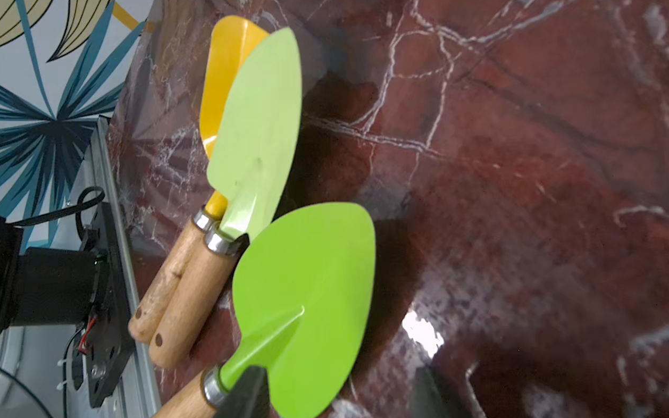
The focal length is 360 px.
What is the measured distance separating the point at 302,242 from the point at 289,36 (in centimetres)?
8.3

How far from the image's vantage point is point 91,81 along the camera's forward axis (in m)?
0.528

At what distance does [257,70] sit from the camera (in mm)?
170

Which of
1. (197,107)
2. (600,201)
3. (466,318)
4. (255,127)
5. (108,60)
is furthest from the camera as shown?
(108,60)

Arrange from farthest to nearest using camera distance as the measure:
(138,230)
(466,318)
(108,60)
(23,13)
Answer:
1. (108,60)
2. (23,13)
3. (138,230)
4. (466,318)

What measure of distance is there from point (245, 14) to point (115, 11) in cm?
36.7

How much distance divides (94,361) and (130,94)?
297 mm

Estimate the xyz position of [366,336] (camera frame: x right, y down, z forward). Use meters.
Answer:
(0.012, 0.044, 0.139)

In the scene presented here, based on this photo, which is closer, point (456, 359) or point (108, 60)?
point (456, 359)

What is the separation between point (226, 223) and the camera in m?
0.198

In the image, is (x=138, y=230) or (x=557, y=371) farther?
(x=138, y=230)

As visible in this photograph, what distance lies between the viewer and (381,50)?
0.155m

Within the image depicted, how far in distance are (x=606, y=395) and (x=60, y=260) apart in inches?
15.16

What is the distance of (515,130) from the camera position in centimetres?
11.0

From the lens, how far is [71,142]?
559 mm

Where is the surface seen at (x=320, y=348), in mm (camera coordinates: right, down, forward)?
(-5, 50, 144)

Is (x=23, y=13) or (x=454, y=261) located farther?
(x=23, y=13)

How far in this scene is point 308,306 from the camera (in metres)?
0.148

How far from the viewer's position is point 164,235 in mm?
294

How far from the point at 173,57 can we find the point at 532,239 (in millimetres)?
371

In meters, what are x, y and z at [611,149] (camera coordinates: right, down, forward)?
(0.072, -0.015, 0.092)

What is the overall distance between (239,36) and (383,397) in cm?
16.7

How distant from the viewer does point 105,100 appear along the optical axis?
0.552 metres
